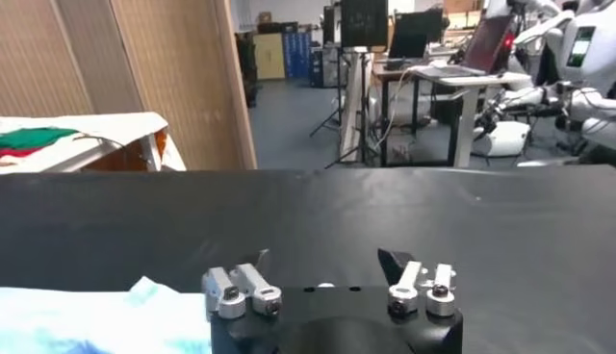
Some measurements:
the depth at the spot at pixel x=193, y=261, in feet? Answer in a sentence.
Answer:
The camera sees the spot at pixel x=193, y=261 at a depth of 1.2 ft.
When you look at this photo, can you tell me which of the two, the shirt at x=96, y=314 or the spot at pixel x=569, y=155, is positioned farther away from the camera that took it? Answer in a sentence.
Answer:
Comparing how far the shirt at x=96, y=314 and the spot at pixel x=569, y=155 are from the camera, the farther is the spot at pixel x=569, y=155.
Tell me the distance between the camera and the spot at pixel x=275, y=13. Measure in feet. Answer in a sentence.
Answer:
Seen from the camera, the spot at pixel x=275, y=13 lies at a depth of 19.6 ft.
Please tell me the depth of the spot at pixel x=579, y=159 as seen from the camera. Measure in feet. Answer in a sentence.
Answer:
The spot at pixel x=579, y=159 is at a depth of 5.6 ft.
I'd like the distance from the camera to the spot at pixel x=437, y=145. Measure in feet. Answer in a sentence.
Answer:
The distance from the camera to the spot at pixel x=437, y=145 is 9.5 ft.
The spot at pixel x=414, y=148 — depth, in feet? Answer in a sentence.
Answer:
In this image, the depth of the spot at pixel x=414, y=148 is roughly 9.5 ft.
